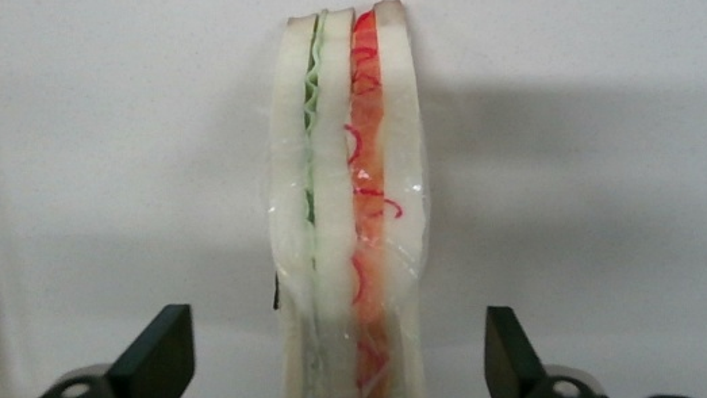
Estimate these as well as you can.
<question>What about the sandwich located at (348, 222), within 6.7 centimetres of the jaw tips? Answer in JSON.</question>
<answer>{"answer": true}</answer>
